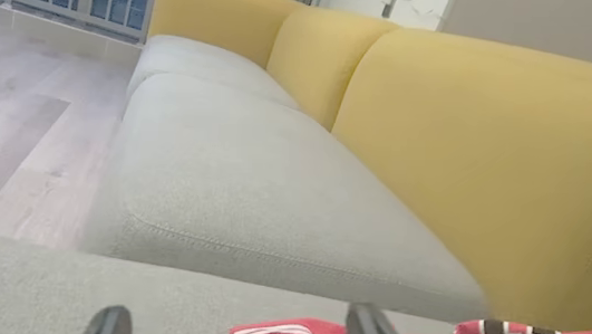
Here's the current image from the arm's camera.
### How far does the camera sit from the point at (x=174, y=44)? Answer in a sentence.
Relative to the camera, the point at (x=174, y=44) sits at a depth of 213.6 centimeters.

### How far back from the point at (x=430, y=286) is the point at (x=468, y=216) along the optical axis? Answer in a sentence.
From the viewpoint, the point at (x=468, y=216) is farther than the point at (x=430, y=286) by approximately 19.0 centimeters.

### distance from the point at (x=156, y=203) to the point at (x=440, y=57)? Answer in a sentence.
The real-world distance between the point at (x=156, y=203) and the point at (x=440, y=57) is approximately 78.0 centimeters.

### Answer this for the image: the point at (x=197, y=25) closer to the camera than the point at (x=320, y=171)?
No

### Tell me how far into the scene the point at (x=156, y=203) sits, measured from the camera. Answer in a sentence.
In this image, the depth of the point at (x=156, y=203) is roughly 65.4 centimeters.

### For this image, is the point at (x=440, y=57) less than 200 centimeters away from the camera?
Yes

